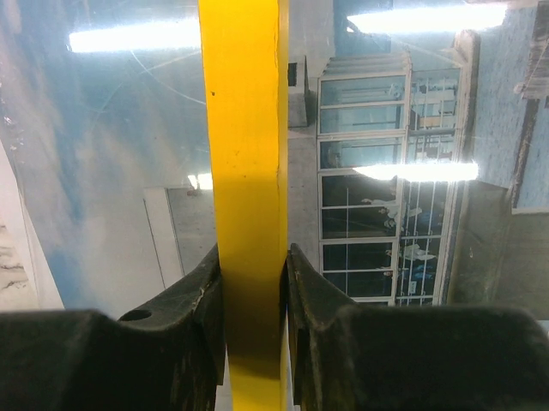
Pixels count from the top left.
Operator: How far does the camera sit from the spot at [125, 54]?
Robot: 13.8 cm
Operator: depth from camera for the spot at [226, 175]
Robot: 9.7 cm
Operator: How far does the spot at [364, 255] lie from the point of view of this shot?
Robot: 17.0 cm
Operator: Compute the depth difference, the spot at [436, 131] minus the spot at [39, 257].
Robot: -3.5 cm
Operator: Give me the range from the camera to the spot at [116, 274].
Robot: 18.0 cm
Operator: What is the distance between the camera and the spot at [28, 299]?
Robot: 19.5 cm
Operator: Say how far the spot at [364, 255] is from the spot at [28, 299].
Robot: 19.4 cm
